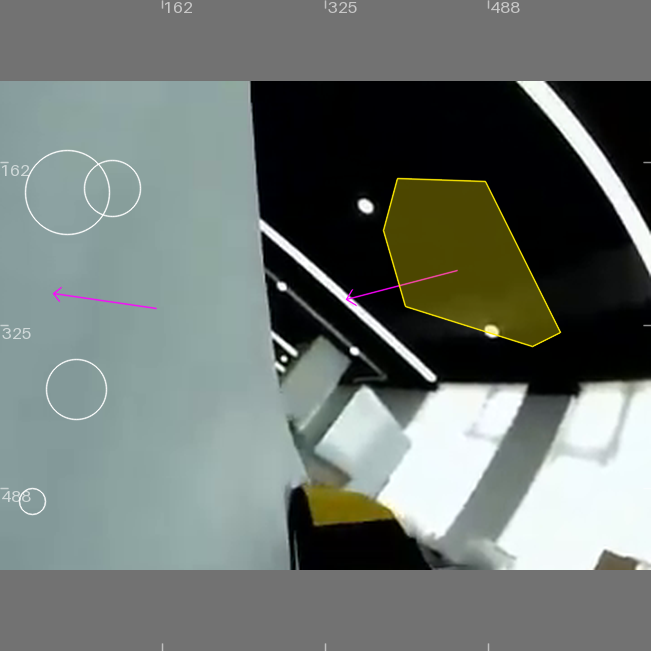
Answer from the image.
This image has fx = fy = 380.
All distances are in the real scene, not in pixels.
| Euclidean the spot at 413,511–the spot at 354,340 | 2.97 meters. |
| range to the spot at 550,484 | 2.54 meters. |
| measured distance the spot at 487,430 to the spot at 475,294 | 1.49 meters. |
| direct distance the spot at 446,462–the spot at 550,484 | 1.44 meters. |
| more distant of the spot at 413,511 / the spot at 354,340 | The spot at 354,340. |
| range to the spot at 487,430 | 3.70 meters. |
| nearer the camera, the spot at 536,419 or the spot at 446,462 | The spot at 536,419. |
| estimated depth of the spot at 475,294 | 3.29 meters. |
